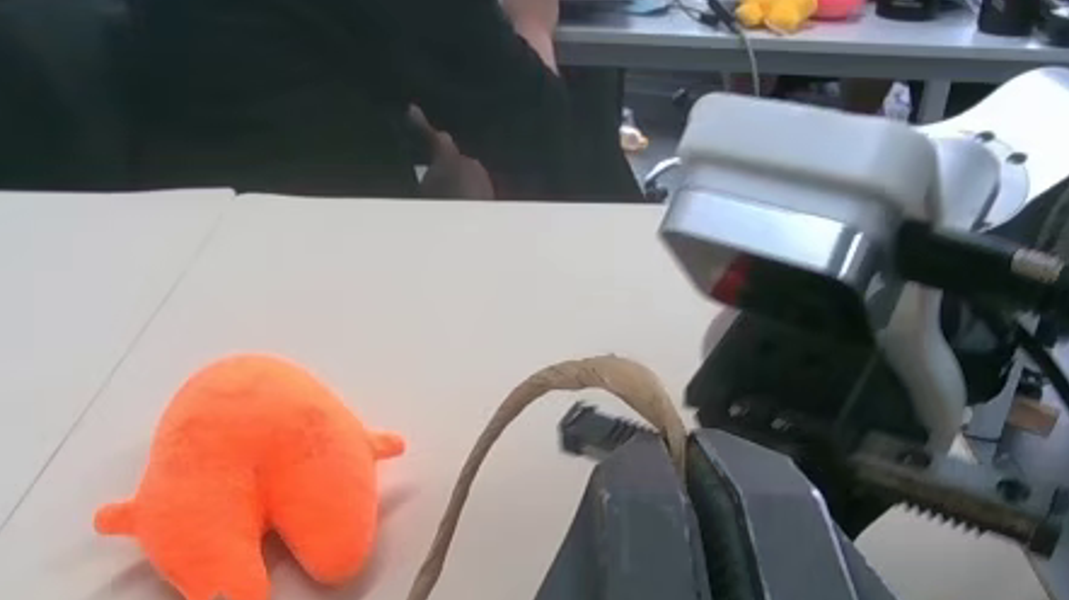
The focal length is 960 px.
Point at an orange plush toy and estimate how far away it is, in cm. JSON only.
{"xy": [262, 448], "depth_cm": 36.5}
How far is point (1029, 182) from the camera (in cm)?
27.2
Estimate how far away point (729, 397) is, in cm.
24.1
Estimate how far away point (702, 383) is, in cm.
24.6
